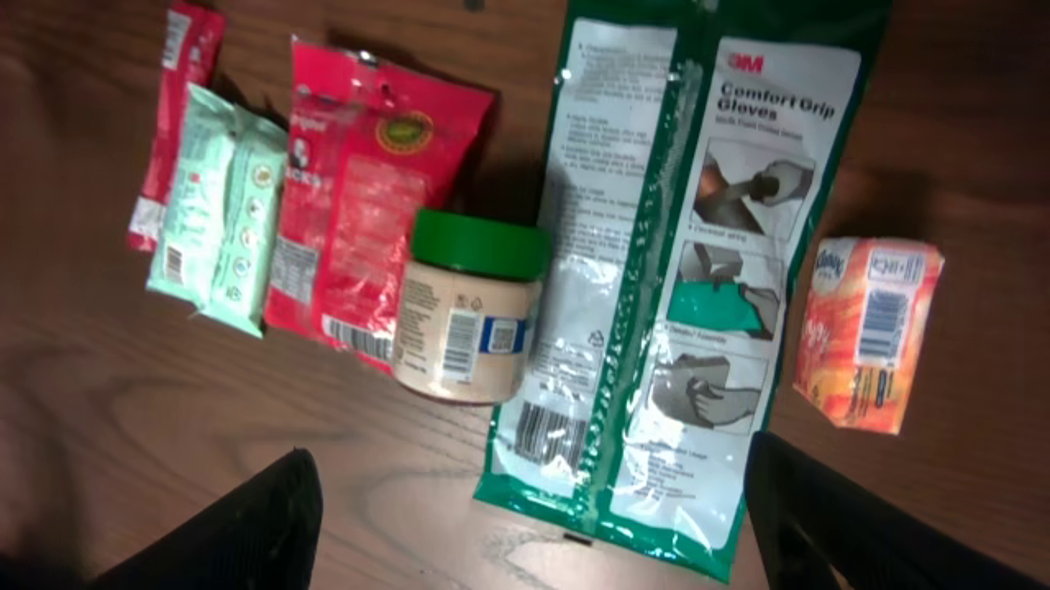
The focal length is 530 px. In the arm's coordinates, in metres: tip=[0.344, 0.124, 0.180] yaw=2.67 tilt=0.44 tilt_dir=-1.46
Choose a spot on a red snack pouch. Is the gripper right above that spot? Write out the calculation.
Red snack pouch: at (194, 23)
Spot straight below the gripper: (610, 342)
Offset right in the picture ≈ -0.248 m
Offset up in the picture ≈ 0.181 m
Picture right, in the arm's axes = (cos(yaw), sin(yaw)) = (cos(2.67), sin(2.67)) = (-0.891, 0.454)
Picture up, in the arm's axes = (-sin(yaw), cos(yaw)) = (-0.454, -0.891)
Move = offset right × picture right + offset up × picture up = -0.248 × (-0.891, 0.454) + 0.181 × (-0.454, -0.891) = (0.139, -0.274) m
Target = tip + move = (0.344, 0.124) + (0.139, -0.274) = (0.483, -0.150) m
Length of the move = √(0.139² + (-0.274)²) = 0.307 m
Lined up (within 0.02 m)? 0.307 ≥ 0.02, so no
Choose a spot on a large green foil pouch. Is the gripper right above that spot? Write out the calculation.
Large green foil pouch: at (709, 90)
Spot straight below the gripper: (610, 342)
Offset right in the picture ≈ 0.043 m
Offset up in the picture ≈ 0.118 m
Picture right, in the arm's axes = (cos(yaw), sin(yaw)) = (cos(2.67), sin(2.67)) = (-0.891, 0.454)
Picture up, in the arm's axes = (-sin(yaw), cos(yaw)) = (-0.454, -0.891)
Move = offset right × picture right + offset up × picture up = 0.043 × (-0.891, 0.454) + 0.118 × (-0.454, -0.891) = (-0.092, -0.086) m
Target = tip + move = (0.344, 0.124) + (-0.092, -0.086) = (0.252, 0.038) m
Length of the move = √((-0.092)² + (-0.086)²) = 0.126 m
Lined up (within 0.02 m)? 0.126 ≥ 0.02, so no
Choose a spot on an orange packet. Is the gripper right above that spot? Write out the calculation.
Orange packet: at (876, 276)
Spot straight below the gripper: (610, 342)
Offset right in the picture ≈ 0.103 m
Offset up in the picture ≈ 0.036 m
Picture right, in the arm's axes = (cos(yaw), sin(yaw)) = (cos(2.67), sin(2.67)) = (-0.891, 0.454)
Picture up, in the arm's axes = (-sin(yaw), cos(yaw)) = (-0.454, -0.891)
Move = offset right × picture right + offset up × picture up = 0.103 × (-0.891, 0.454) + 0.036 × (-0.454, -0.891) = (-0.108, 0.015) m
Target = tip + move = (0.344, 0.124) + (-0.108, 0.015) = (0.236, 0.139) m
Length of the move = √((-0.108)² + 0.015²) = 0.109 m
Lined up (within 0.02 m)? 0.109 ≥ 0.02, so no
